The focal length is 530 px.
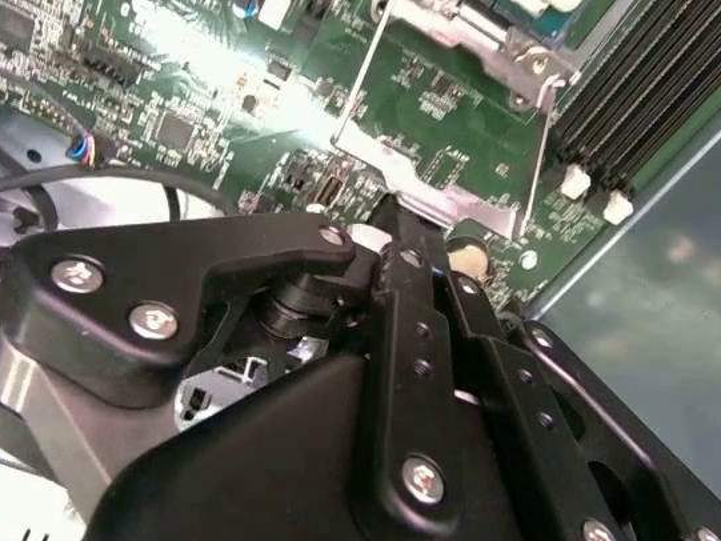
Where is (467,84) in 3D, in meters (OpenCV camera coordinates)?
(0.037, -0.064, 0.179)

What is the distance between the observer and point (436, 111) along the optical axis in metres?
0.18

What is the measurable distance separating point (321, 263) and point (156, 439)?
0.173 feet

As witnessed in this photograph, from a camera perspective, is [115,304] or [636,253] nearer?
[115,304]

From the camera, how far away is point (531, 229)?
212 mm

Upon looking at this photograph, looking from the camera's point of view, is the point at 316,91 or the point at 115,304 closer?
the point at 115,304

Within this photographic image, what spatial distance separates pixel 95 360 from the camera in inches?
2.53

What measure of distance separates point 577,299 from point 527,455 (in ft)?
0.49

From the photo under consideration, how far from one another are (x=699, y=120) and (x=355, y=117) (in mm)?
122

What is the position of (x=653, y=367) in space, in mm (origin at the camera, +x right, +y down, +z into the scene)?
(130, 43, 232)

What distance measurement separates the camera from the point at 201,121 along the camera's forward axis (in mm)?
189

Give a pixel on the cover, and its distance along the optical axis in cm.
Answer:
(472,27), 16.2 cm

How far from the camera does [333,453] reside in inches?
2.70

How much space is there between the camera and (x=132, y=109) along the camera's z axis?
0.19 meters

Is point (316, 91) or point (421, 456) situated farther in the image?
point (316, 91)

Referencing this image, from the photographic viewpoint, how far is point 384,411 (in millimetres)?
70

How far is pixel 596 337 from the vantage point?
0.711 ft
